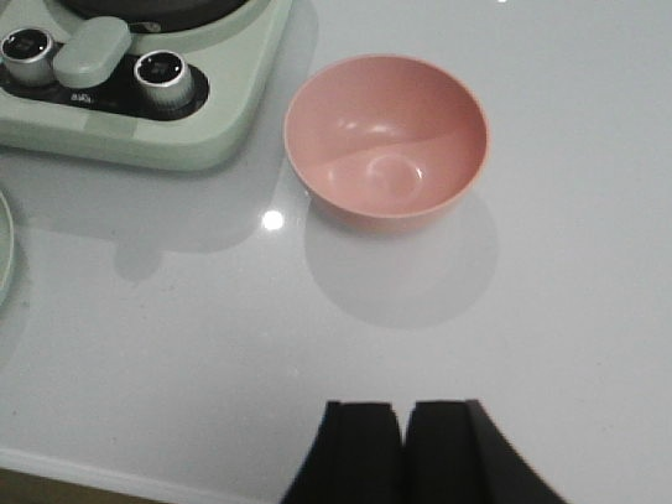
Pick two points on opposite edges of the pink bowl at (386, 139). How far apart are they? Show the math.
Actual size ≈ 13.5 cm
Opposite edges: (285, 137), (488, 137)
Size in pixels = 488 − 285 = 203 px
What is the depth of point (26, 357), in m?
0.373
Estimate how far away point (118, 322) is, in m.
0.388
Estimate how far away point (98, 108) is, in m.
0.386
